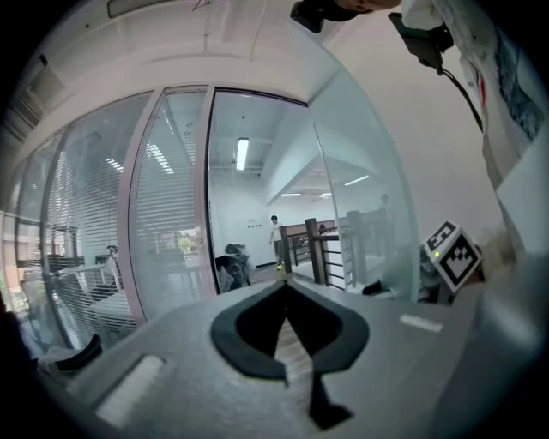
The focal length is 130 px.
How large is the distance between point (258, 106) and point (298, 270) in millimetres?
3729

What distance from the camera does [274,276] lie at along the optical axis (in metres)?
2.84

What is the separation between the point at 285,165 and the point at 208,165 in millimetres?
2195

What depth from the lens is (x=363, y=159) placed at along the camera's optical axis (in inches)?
28.88

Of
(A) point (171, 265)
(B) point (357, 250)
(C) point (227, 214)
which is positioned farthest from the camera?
(C) point (227, 214)

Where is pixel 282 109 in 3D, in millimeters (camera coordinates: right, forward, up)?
(62, 2215, 2196)

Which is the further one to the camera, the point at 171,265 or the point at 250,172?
the point at 250,172

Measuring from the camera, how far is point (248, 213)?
13.182 feet

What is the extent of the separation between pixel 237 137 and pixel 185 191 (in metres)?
2.89

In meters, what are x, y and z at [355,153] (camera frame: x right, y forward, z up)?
(0.528, 0.772, 0.430)

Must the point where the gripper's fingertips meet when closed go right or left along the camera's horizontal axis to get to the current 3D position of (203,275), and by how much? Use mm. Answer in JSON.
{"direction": "left", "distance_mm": 357}

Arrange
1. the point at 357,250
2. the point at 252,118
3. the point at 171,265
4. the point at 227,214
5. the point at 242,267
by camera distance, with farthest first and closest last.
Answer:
the point at 227,214 > the point at 252,118 > the point at 242,267 > the point at 357,250 > the point at 171,265

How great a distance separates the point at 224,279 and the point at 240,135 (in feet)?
9.87

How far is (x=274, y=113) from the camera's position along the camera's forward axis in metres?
2.30

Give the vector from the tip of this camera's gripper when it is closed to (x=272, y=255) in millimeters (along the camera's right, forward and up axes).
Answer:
(-238, 3897, -1243)

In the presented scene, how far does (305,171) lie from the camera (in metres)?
2.18

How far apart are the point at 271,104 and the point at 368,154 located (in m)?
2.39

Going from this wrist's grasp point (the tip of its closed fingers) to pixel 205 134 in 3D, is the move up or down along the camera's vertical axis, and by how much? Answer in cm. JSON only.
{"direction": "up", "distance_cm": 52.3}

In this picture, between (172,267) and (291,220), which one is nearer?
(172,267)

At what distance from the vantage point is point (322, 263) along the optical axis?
1796 mm

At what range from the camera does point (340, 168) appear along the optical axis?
0.90m

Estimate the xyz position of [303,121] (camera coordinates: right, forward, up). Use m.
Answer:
(0.388, 1.825, 1.552)

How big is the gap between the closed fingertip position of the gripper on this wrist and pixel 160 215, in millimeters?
685

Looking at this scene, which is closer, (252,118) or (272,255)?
(252,118)

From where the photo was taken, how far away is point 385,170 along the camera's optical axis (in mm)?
621

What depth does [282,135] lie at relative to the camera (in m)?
2.51

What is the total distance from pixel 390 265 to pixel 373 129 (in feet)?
2.87
